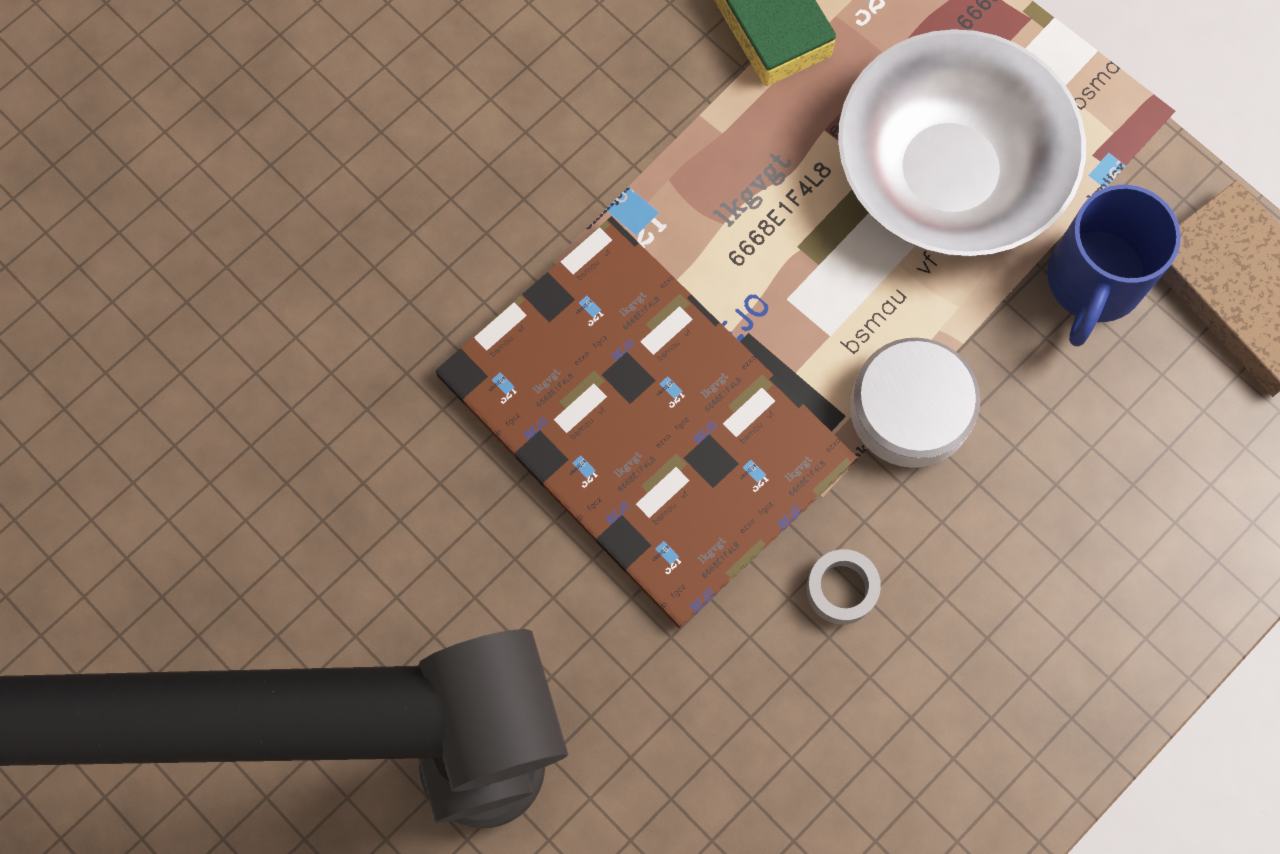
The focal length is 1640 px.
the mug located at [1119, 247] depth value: 1.17m
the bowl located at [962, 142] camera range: 1.19m
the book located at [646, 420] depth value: 1.12m
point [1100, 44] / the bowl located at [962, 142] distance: 1.05m
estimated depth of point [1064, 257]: 1.12m
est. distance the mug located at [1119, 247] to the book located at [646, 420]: 0.36m
